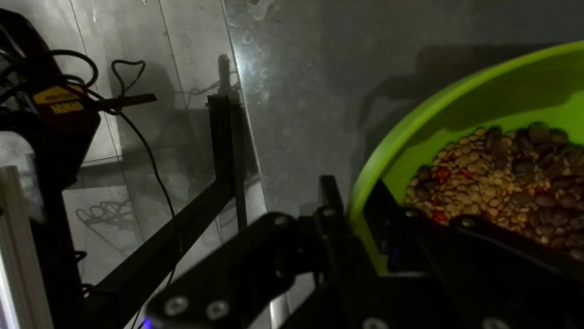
### Quick one: depth of pixel <151, 61>?
108.6 centimeters

### Compared to pixel <386, 117>, how much farther from the lens is pixel <98, 213>?
104.9 centimeters

### depth of pixel <419, 15>
19.1 centimeters

### nearer the camera? pixel <98, 188> or pixel <193, 230>
Pixel <193, 230>

